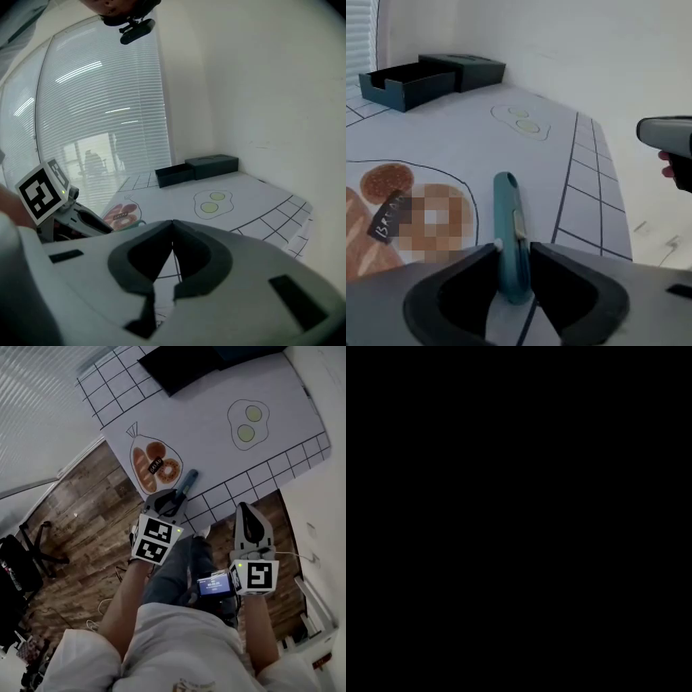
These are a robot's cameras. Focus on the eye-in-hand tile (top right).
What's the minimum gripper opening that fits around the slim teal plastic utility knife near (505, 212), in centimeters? 2.1 cm
